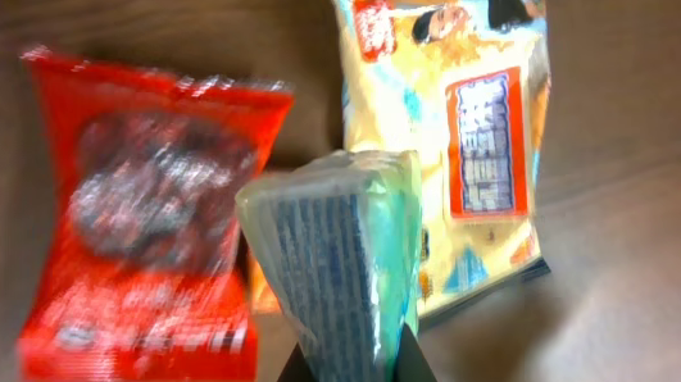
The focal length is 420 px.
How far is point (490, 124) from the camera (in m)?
0.232
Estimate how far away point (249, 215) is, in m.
0.067
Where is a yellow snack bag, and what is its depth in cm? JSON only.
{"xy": [444, 53], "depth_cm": 20.0}
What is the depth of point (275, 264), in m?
0.068
